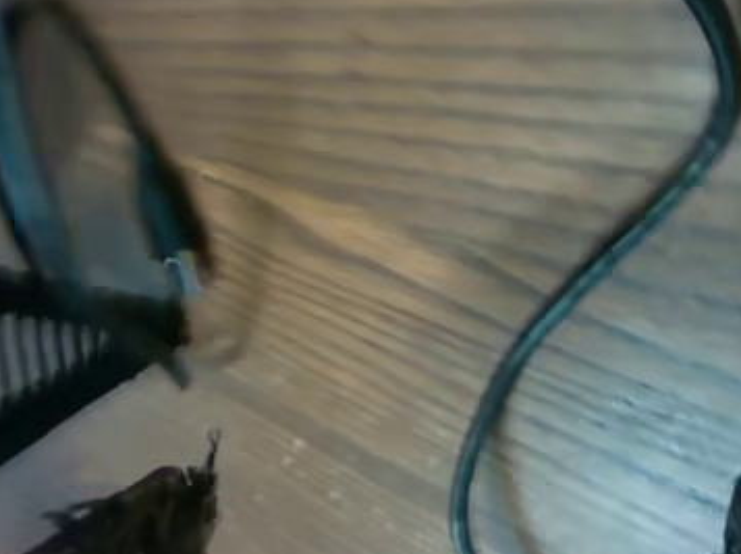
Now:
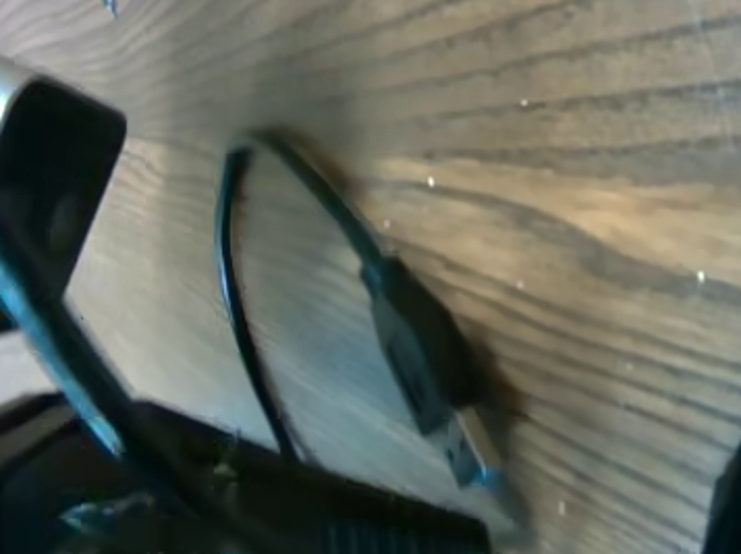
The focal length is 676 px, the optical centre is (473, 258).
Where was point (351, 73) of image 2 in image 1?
[153, 90]
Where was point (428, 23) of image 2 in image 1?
[210, 78]
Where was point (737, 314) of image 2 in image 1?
[364, 274]
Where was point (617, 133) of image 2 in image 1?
[313, 172]
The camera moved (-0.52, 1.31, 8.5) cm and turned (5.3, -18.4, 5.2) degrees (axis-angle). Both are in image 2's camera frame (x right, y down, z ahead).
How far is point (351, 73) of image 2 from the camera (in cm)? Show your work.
Same point in image 1: (153, 90)
Lens distortion: small
Without the rotation = (153, 90) rotated by (-5.3, 18.4, -5.2) degrees = (384, 185)
Disparity in y = 185 − 73 = 112 px
Pixels from centre = 185 − 258 = -73 px
Depth = (focal length × move down − pixels from centre × move ahead) / disparity = (676 × 1.31 − (-73) × 8.5) / 112 = (885.56 − (-620.5)) / 112 = 1506.06 / 112 = 13.4 cm
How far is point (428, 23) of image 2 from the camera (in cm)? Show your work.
Same point in image 1: (210, 78)
Lens distortion: small
Without the rotation = (210, 78) rotated by (-5.3, 18.4, -5.2) degrees = (431, 167)
Disparity in y = 167 − 23 = 144 px
Pixels from centre = 167 − 258 = -91 px
Depth = (focal length × move down − pixels from centre × move ahead) / disparity = (676 × 1.31 − (-91) × 8.5) / 144 = (885.56 − (-773.5)) / 144 = 1659.06 / 144 = 11.5 cm
